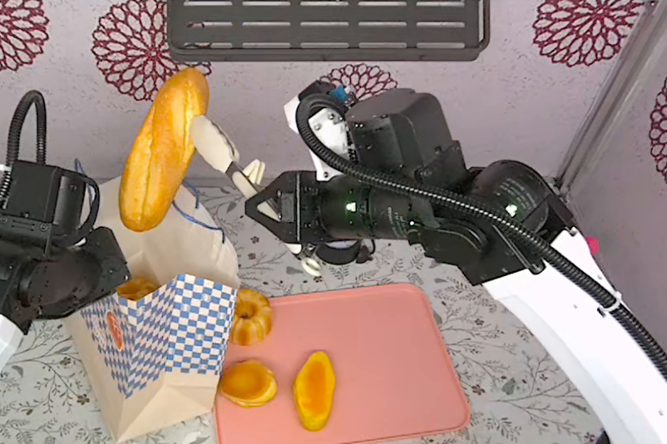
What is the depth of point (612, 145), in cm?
116.4
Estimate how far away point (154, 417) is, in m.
0.874
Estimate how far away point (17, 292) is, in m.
0.473
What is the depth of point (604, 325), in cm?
42.8
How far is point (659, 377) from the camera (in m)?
0.429
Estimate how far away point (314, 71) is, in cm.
109.6
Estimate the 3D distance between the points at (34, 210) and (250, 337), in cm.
52.5
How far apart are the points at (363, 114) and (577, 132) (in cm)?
92.1
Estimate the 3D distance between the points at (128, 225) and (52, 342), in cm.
37.9
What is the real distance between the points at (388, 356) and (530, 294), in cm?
56.2
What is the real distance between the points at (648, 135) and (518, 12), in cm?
31.0
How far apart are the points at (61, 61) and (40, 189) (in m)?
0.624
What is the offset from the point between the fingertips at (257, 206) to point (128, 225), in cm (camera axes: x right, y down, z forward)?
-15.2, 1.7, 9.3
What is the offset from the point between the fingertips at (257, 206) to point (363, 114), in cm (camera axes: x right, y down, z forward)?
7.6, -5.8, -18.1
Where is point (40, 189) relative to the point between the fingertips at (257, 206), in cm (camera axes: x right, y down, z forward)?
-18.7, -0.9, -11.2
